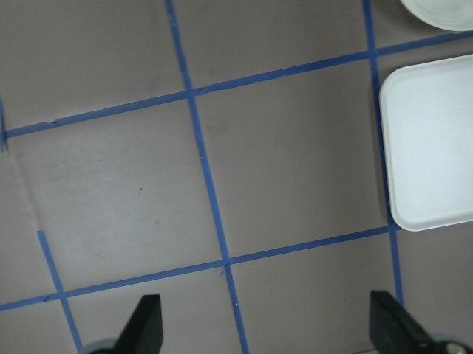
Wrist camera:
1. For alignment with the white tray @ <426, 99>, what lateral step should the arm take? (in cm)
right 23.4 centimeters
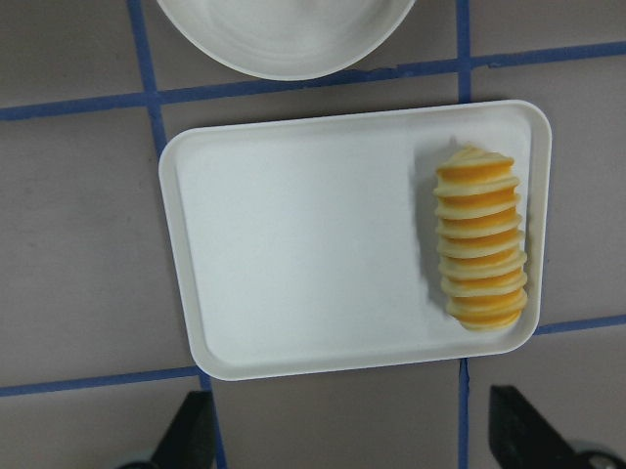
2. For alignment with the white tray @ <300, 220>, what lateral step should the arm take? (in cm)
left 2.4 centimeters
